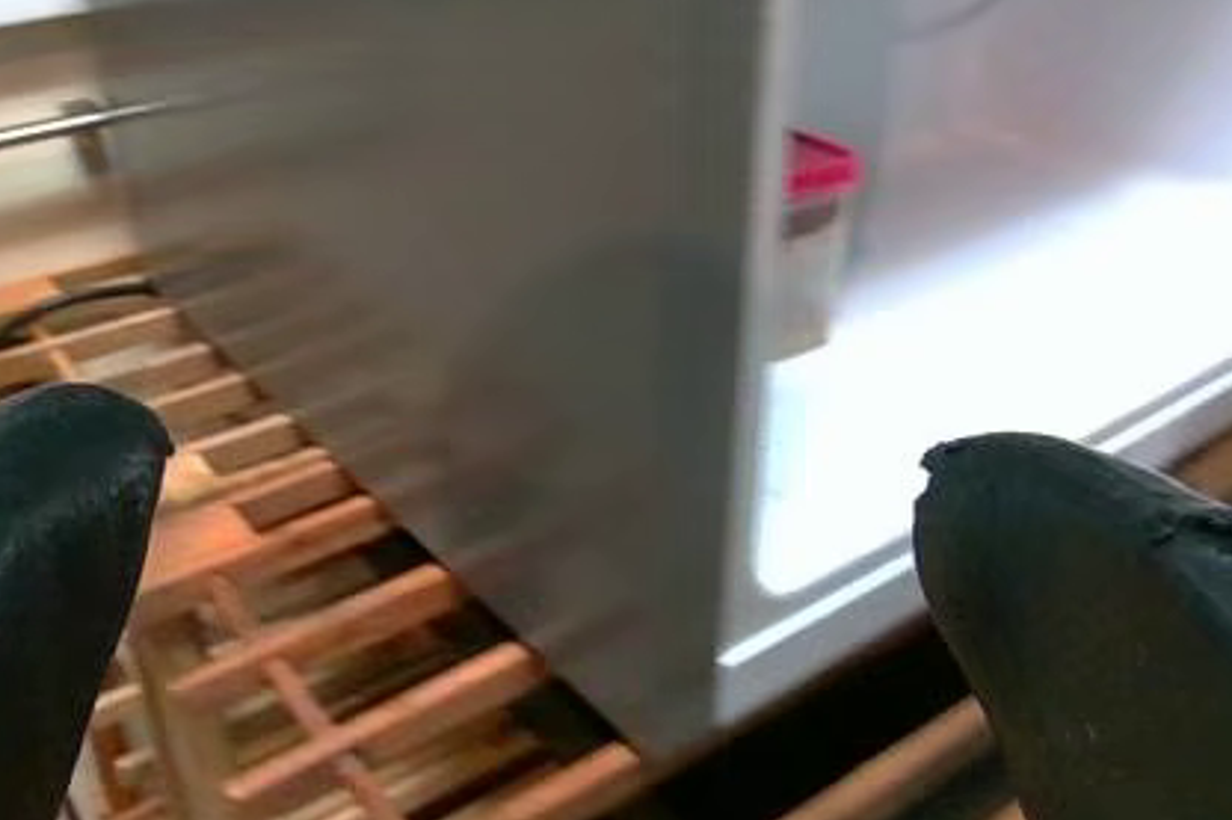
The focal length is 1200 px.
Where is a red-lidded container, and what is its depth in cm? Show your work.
Position in the image: (821, 167)
Edges: (802, 350), (828, 139)
Apparent span = sqrt((828 - 802)**2 + (350 - 139)**2) = 213 px
Physical span ~ 7.6 cm
Distance from the camera = focal length * physical span / apparent span = 1200 * 7.6 / 213 = 42.8 cm
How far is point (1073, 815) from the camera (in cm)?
8.4
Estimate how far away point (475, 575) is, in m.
0.370
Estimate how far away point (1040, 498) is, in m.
0.086
